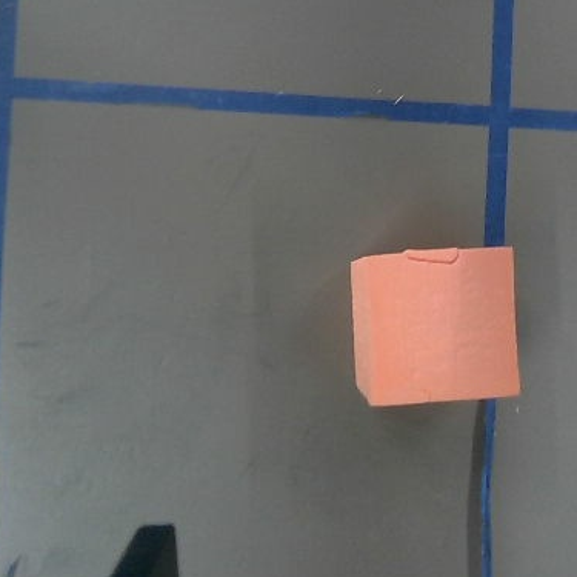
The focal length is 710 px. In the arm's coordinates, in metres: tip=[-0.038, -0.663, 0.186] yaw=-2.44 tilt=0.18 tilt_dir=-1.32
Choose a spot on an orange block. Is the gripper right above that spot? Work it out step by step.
Orange block: pixel (434, 310)
Going straight down, the gripper lands at: (336, 424)
Error right in the image ≈ 0.035 m
Error up in the image ≈ 0.053 m
Image right, in the arm's axes = (cos(yaw), sin(yaw)) = (cos(-2.44), sin(-2.44)) = (-0.764, -0.645)
Image up, in the arm's axes = (-sin(yaw), cos(yaw)) = (0.645, -0.764)
Move = error right × image right + error up × image up = 0.035 × (-0.764, -0.645) + 0.053 × (0.645, -0.764) = (0.007, -0.063) m
Goal = tip + move = (-0.038, -0.663) + (0.007, -0.063) = (-0.031, -0.726) m
Length of the move = √(0.007² + (-0.063)²) = 0.063 m
Lined up (within 0.02 m)? 0.063 ≥ 0.02, so no
